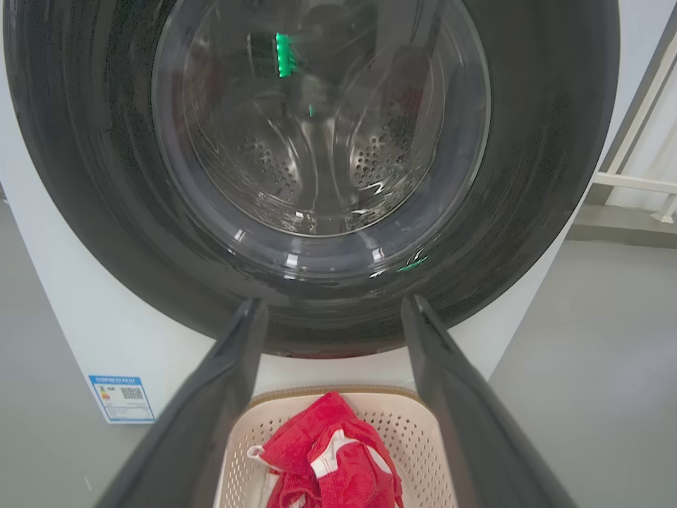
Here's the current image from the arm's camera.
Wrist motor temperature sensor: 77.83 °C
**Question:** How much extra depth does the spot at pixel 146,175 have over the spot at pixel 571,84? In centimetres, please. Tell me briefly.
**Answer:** 5.0 cm, approximately.

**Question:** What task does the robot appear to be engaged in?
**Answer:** Doing laundry

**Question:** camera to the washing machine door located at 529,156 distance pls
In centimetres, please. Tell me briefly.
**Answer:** I'd estimate 30.1 cm.

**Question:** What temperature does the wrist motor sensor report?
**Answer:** 77.83 °C

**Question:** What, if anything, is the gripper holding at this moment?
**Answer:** The gripper is not holding anything.

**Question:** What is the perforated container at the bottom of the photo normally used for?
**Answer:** It is normally used for holding or carrying items such as clothes.

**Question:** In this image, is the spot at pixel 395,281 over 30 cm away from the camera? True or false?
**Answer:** True

